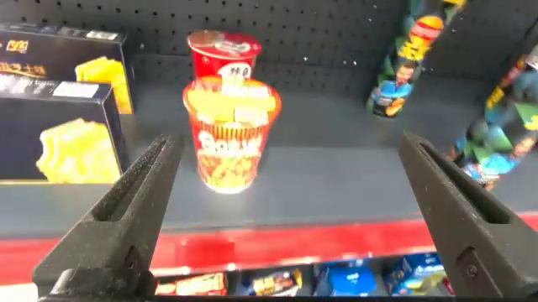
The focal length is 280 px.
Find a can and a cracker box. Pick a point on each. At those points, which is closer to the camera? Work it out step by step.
Can: at (227, 51), depth ~ 34.5 cm
Cracker box: at (62, 146), depth ~ 25.1 cm
Compare the depths: 25.1 < 34.5
Closer to the camera: cracker box
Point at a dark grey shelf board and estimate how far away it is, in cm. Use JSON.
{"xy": [331, 180], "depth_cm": 34.3}
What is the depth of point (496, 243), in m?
0.071
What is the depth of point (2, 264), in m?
0.234
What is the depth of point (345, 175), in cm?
35.4
